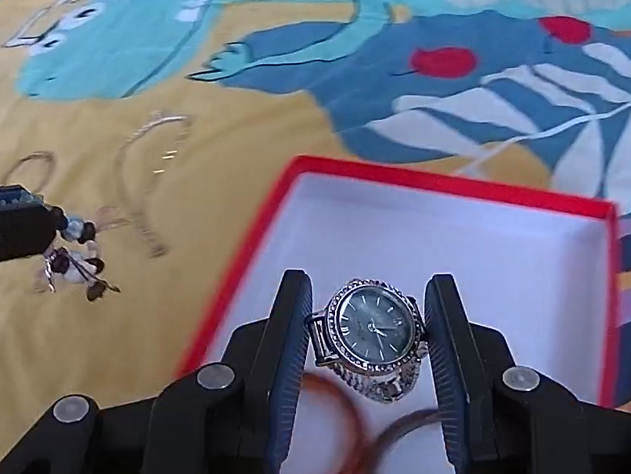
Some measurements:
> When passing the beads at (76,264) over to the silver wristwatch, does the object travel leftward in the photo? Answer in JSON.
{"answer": "no"}
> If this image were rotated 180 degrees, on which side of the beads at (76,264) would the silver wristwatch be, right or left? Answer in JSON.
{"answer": "left"}
